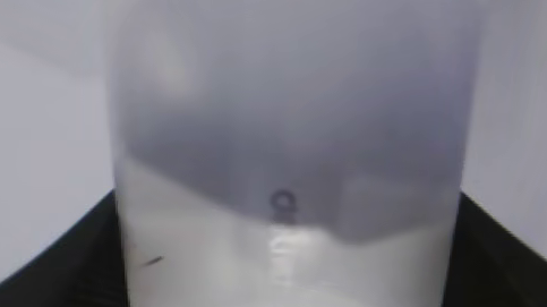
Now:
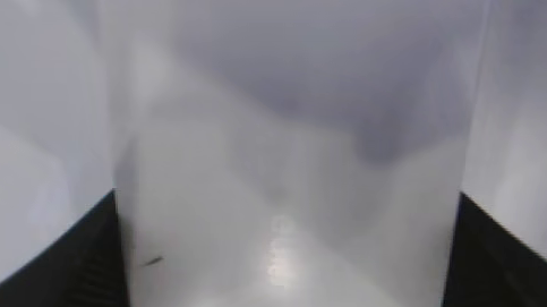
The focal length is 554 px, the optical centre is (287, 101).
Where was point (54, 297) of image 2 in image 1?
on the gripper
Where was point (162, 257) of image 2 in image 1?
moved
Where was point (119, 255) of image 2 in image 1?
on the gripper
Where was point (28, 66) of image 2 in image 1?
[48, 1]
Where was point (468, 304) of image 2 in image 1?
on the gripper
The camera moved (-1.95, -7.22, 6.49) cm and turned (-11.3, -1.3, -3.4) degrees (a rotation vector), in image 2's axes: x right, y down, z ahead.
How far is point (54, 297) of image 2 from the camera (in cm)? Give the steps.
In image 1: it moves with the camera, so can't triangulate
Depth by eye: about 7.7 cm
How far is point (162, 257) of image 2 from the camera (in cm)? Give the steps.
In image 1: it moved, so can't triangulate
Depth by eye: about 10.6 cm
